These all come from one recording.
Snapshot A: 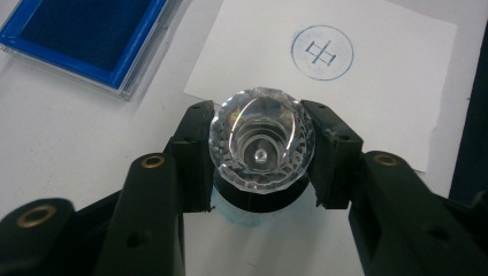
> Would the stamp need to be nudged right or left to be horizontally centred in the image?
left
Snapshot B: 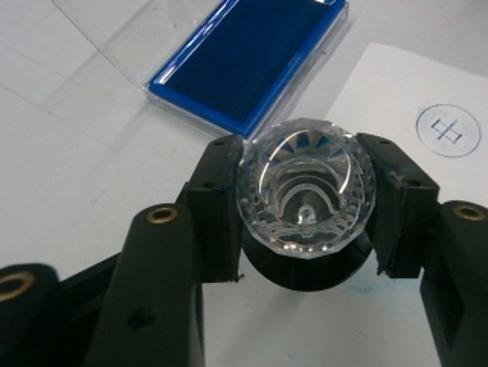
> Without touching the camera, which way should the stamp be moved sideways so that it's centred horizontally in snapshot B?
left
